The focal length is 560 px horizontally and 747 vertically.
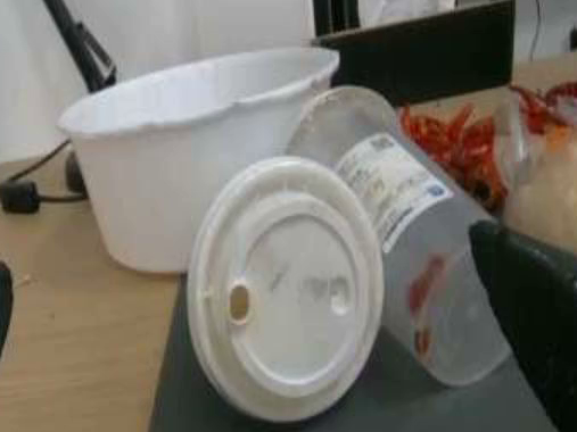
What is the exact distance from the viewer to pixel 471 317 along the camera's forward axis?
0.26m

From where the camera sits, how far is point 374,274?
0.26 metres

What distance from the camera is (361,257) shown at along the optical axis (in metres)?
0.25

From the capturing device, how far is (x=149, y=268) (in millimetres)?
401

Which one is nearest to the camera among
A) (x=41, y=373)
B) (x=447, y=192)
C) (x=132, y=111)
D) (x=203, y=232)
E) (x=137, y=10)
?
(x=203, y=232)

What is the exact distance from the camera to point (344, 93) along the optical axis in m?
0.34

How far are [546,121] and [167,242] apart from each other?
26.1cm

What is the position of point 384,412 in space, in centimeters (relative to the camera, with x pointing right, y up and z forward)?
(4.1, -6.6, 25.9)

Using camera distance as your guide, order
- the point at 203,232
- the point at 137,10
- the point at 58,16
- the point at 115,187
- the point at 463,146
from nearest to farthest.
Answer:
the point at 203,232 < the point at 115,187 < the point at 463,146 < the point at 58,16 < the point at 137,10

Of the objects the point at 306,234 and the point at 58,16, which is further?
the point at 58,16

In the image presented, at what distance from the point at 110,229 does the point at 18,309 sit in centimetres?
8.4

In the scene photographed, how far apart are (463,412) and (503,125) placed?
0.11 m

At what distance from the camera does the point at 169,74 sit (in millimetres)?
545

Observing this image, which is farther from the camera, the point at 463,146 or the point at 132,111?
the point at 132,111

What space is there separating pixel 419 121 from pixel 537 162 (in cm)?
20.2

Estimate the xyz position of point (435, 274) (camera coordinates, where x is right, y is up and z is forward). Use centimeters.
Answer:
(6.0, -1.9, 24.6)

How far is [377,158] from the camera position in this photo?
298 mm

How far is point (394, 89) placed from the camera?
28.04 inches

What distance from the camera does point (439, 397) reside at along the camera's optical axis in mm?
264

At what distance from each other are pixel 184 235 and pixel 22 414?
138mm

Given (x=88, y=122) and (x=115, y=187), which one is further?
(x=88, y=122)

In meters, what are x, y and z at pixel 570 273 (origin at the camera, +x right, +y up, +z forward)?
(0.046, -0.007, 0.100)

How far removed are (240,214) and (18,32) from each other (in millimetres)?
666
